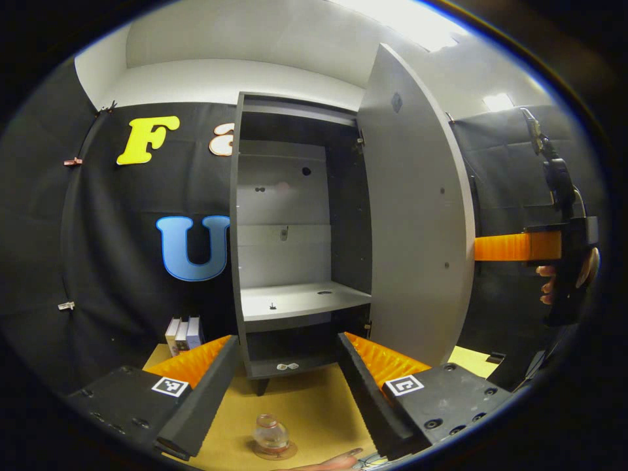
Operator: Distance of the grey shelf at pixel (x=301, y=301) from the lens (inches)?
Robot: 21.3 inches.
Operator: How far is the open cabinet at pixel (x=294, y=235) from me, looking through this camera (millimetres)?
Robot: 766 millimetres.
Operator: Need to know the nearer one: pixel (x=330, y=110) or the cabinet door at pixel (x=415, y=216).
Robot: The cabinet door at pixel (x=415, y=216).
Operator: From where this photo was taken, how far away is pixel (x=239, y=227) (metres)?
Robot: 0.694 metres.
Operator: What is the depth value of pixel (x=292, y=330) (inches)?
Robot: 28.7 inches.
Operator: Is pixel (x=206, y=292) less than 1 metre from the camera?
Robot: Yes.
